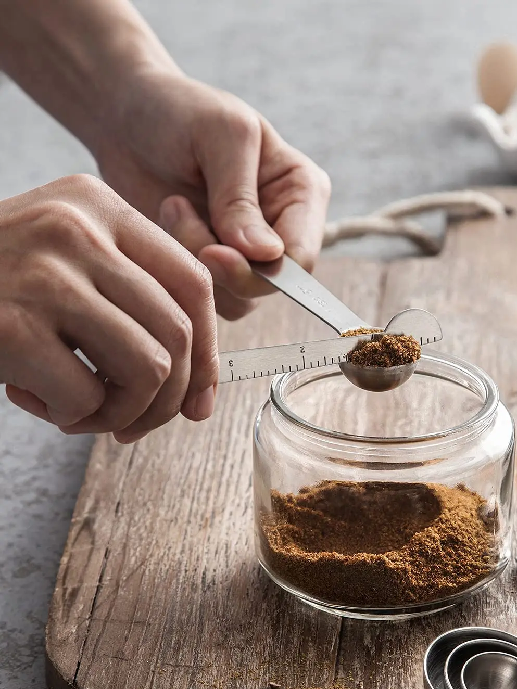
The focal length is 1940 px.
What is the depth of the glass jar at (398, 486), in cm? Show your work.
Opposite edges: (423, 354), (423, 615)
Real size ≈ 8.8 cm
Apparent size = 615 - 354 = 261 px
Depth = focal length * real size / apparent size = 1940 * 8.8 / 261 = 65.4 cm
